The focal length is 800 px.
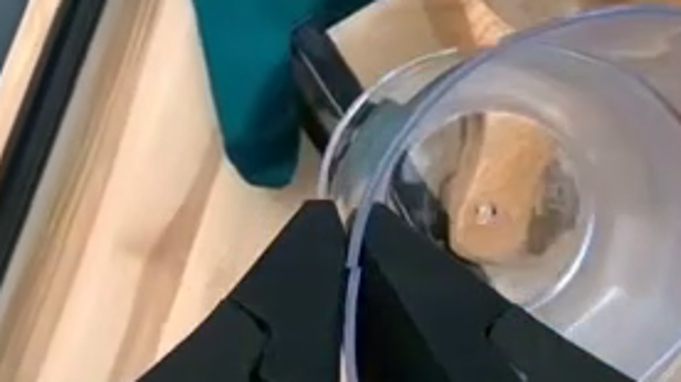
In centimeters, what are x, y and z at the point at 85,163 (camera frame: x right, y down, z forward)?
(-14.4, -1.5, 44.3)

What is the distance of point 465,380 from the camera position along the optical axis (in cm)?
6.4

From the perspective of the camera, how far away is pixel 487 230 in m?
0.172

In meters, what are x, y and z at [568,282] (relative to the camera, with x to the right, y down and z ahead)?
(0.046, 0.018, 0.168)

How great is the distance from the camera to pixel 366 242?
91mm

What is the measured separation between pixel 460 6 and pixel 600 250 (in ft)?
0.361

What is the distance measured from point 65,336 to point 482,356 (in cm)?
40.0

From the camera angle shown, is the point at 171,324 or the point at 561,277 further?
the point at 171,324

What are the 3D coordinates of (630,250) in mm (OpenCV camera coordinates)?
(56, 11, 163)

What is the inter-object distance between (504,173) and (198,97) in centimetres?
30.1

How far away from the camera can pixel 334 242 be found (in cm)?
9.1

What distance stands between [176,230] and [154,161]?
0.133ft

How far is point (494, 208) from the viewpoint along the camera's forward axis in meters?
0.173

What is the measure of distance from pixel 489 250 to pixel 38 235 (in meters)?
0.330

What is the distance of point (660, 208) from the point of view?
158 mm

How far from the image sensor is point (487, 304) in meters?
0.076

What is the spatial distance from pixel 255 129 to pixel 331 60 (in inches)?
5.92

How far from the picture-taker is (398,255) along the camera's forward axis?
0.088 meters

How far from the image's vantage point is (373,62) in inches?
12.15
